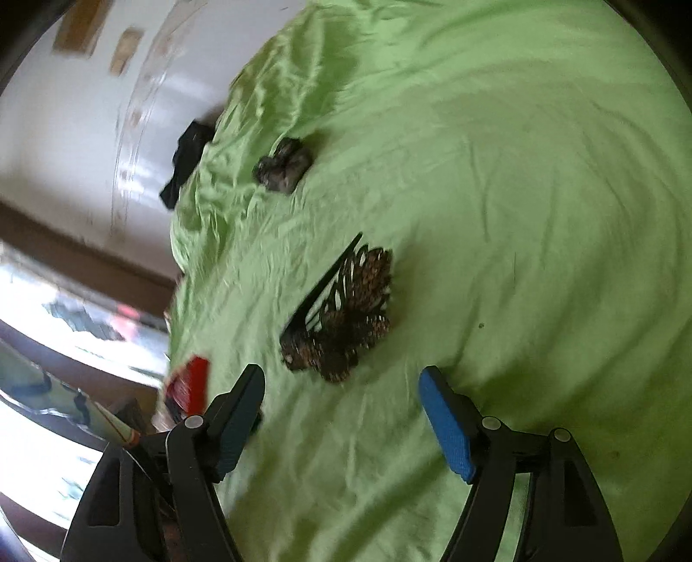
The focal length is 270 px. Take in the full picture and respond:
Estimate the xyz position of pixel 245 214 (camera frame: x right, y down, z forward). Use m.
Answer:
(-0.215, -0.186, 0.543)

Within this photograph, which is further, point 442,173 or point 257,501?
point 257,501

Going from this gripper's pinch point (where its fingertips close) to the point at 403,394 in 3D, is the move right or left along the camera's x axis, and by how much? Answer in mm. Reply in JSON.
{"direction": "right", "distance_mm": 29}

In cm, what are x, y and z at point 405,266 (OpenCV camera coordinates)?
(3.8, -1.8, 15.3)

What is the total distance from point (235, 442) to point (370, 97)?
379 millimetres

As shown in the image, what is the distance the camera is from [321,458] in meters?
0.15

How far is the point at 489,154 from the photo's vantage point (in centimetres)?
12.1

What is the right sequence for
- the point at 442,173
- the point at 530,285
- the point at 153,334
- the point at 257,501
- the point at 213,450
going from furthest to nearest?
1. the point at 153,334
2. the point at 257,501
3. the point at 442,173
4. the point at 530,285
5. the point at 213,450

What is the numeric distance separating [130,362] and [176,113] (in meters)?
1.12

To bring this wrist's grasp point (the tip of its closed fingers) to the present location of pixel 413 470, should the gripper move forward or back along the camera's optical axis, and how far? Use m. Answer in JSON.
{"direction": "back", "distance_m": 0.030}

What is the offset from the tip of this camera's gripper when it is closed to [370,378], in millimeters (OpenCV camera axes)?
(15, 9, 15)

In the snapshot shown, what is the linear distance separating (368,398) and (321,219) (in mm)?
185

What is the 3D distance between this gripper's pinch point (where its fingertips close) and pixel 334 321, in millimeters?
28

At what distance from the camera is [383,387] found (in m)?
0.14

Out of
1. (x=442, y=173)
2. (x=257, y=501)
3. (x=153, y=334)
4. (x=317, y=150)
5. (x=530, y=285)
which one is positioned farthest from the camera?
(x=153, y=334)

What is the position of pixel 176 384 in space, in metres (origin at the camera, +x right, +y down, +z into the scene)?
(-0.344, 0.181, 0.457)

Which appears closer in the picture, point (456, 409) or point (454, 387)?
point (456, 409)

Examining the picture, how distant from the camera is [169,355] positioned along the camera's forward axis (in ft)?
2.44

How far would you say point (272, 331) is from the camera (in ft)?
0.85

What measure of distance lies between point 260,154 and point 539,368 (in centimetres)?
51.6

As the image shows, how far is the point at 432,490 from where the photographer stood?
88mm

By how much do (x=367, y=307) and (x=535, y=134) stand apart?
0.14 m

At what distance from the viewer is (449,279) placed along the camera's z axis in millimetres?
126

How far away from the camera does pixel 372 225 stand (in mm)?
194

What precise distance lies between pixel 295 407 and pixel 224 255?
1.621 ft

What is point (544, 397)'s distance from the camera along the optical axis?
0.07m
